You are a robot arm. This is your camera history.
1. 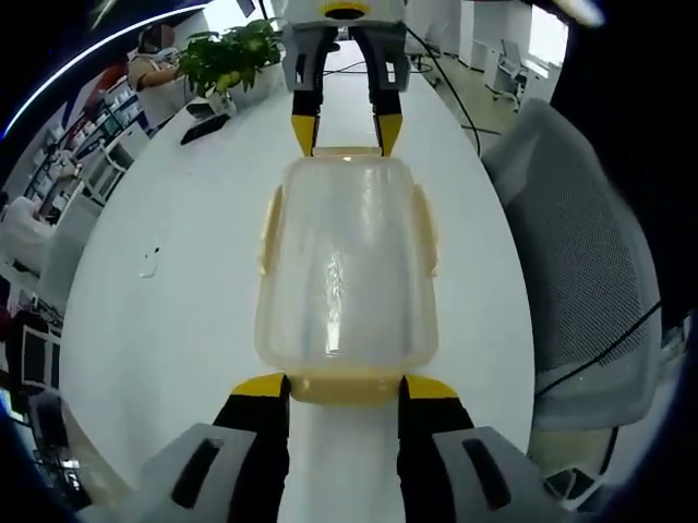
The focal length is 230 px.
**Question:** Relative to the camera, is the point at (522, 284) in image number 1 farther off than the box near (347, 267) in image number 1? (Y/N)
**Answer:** Y

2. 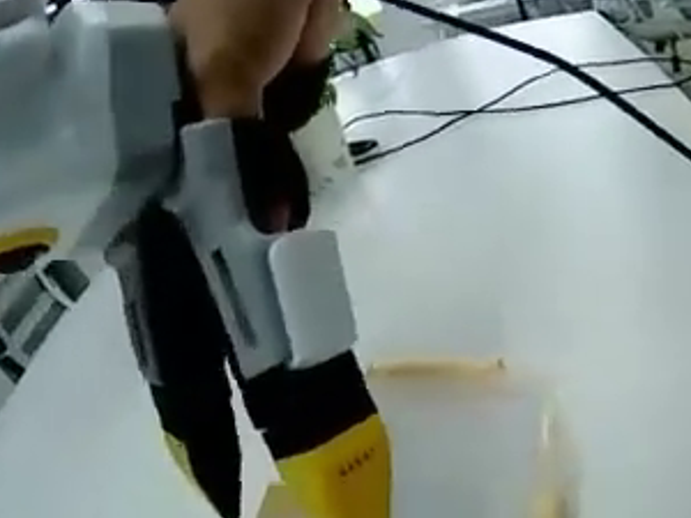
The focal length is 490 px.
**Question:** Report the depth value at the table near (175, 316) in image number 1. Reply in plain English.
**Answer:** From where the picture was taken, the table near (175, 316) in image number 1 is about 0.261m away.

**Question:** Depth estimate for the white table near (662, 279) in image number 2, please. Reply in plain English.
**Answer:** The white table near (662, 279) in image number 2 has a depth from the camera of 0.272m.

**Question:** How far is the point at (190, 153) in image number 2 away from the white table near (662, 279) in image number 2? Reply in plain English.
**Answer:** Going straight from the point at (190, 153) in image number 2 to the white table near (662, 279) in image number 2 covers 0.291m.

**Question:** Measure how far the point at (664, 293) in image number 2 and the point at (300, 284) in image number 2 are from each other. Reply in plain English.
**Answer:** The actual distance between the point at (664, 293) in image number 2 and the point at (300, 284) in image number 2 is close to 0.258m.

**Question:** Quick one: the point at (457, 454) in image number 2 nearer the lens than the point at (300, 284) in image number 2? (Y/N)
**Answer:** N

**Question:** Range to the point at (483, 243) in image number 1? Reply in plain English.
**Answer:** Seen from the camera, the point at (483, 243) in image number 1 lies at a depth of 0.260m.

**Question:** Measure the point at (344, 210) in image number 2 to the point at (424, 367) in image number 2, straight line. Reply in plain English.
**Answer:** Measured in 3D, the distance from the point at (344, 210) in image number 2 to the point at (424, 367) in image number 2 is 0.316m.

